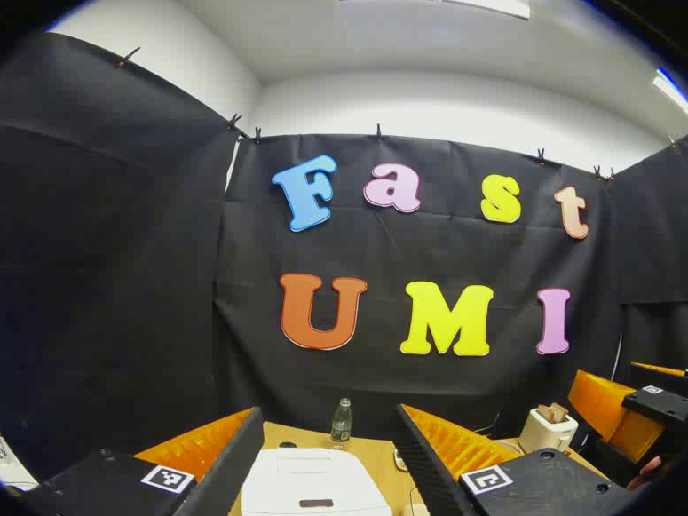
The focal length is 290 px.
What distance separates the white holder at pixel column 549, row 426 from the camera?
Roughly 47.3 centimetres
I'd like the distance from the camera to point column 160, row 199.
Roughly 78.0 centimetres
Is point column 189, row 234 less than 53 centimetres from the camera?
No
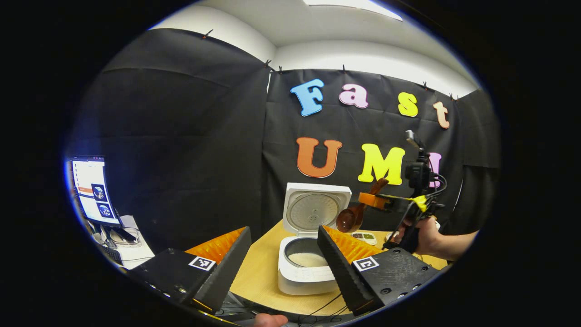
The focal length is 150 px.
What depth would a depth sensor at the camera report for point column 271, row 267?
Roughly 41.4 centimetres
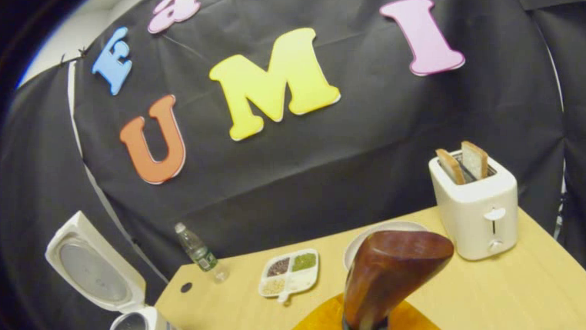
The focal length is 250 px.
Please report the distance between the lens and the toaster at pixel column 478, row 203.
Roughly 28.8 centimetres
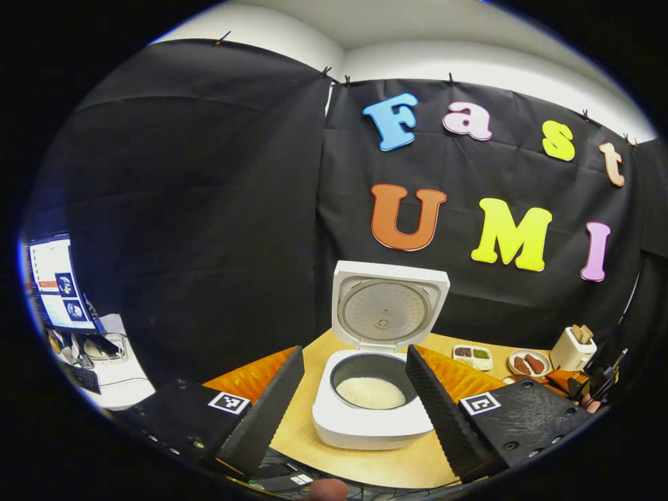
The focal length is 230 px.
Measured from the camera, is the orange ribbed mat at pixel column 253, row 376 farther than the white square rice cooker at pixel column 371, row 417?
No
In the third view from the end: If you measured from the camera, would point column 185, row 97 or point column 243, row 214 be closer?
Point column 185, row 97
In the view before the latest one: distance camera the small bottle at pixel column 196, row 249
Roughly 62.5 centimetres
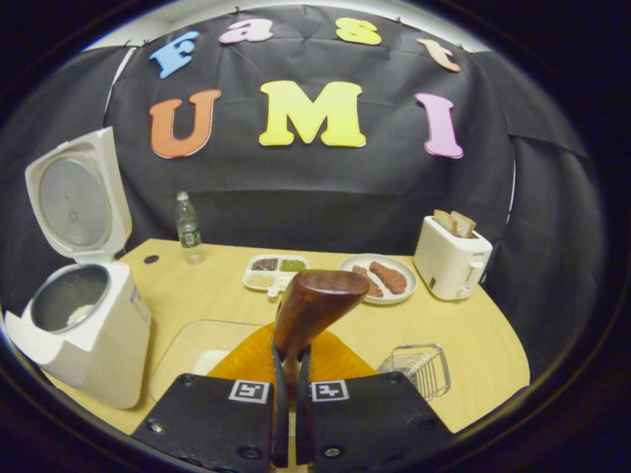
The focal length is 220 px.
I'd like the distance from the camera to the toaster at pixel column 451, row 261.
Roughly 38.9 centimetres
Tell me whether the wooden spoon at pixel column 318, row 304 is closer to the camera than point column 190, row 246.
Yes
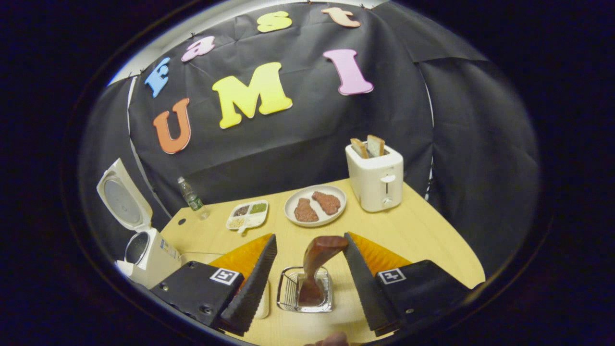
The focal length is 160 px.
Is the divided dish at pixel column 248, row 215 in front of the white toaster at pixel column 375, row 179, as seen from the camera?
No
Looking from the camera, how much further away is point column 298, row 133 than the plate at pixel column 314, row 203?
Roughly 13.1 centimetres
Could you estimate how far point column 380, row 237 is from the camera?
Roughly 31.7 centimetres
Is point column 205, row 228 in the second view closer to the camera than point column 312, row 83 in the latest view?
No
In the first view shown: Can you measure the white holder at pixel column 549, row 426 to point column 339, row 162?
Roughly 127.2 centimetres
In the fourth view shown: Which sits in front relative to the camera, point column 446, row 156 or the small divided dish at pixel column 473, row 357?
The small divided dish at pixel column 473, row 357
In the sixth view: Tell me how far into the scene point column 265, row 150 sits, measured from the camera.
Roughly 65.2 centimetres
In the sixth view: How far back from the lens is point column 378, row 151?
Roughly 39.4 centimetres
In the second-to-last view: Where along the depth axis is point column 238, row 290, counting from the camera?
Roughly 44.6 centimetres
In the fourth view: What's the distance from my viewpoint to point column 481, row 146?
Roughly 65.5 centimetres
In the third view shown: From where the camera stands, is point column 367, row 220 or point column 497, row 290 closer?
Point column 497, row 290
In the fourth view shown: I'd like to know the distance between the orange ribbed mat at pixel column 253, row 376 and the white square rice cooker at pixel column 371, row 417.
Roughly 27.6 centimetres
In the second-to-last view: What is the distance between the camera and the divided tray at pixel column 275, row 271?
Roughly 51.4 centimetres
